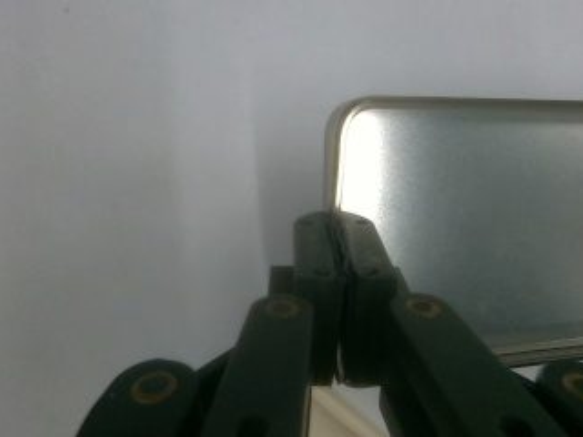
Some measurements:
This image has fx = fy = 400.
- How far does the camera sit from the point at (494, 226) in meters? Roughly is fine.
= 0.10
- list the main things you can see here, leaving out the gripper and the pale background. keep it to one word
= tray
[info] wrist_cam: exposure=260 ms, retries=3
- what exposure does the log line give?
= 260 ms
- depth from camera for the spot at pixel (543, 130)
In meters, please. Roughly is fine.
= 0.10
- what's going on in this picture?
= a closed black gripper is over the left edge of a shiny, rounded-corner metal tray on a pale surface.
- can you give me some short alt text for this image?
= black gripper fingers at the edge of a silver metal tray on a pale surface.
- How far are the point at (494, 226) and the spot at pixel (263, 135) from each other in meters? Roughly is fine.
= 0.08
